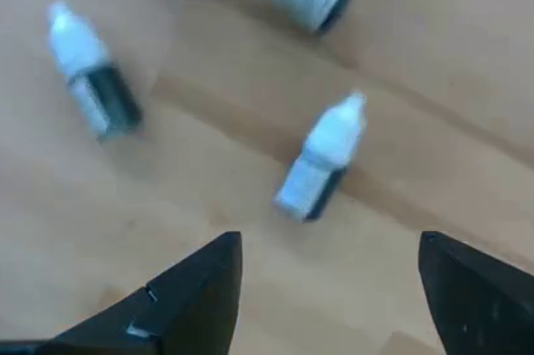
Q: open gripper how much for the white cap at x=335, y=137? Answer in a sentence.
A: In reality, the white cap at x=335, y=137 is 0.015 meters wide.
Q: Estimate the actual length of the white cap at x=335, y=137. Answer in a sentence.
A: Physically, the white cap at x=335, y=137 is about 0.026 meters in length.
